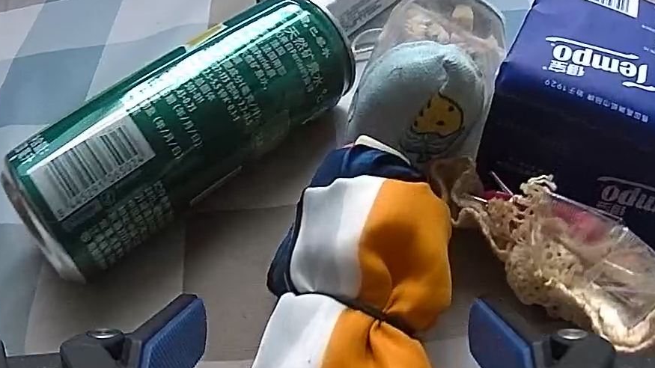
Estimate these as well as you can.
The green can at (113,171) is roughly 5.0 centimeters across.
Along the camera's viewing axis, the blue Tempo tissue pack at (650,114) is 16.7 centimeters out.
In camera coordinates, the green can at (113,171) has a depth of 17.1 centimeters.
